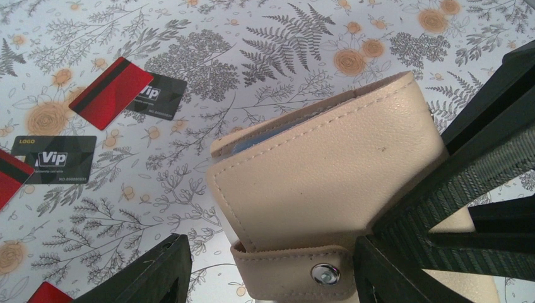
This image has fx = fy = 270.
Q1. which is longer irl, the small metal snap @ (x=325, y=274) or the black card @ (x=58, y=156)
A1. the black card

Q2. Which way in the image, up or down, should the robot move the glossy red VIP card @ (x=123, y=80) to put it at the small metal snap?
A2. down

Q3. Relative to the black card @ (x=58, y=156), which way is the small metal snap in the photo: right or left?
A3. right

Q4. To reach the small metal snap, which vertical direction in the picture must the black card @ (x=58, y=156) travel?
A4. down

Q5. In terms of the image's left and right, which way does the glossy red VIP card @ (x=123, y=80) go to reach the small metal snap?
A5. right

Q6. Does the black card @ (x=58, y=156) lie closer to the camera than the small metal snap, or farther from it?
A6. farther

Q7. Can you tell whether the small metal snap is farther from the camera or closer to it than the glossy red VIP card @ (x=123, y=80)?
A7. closer

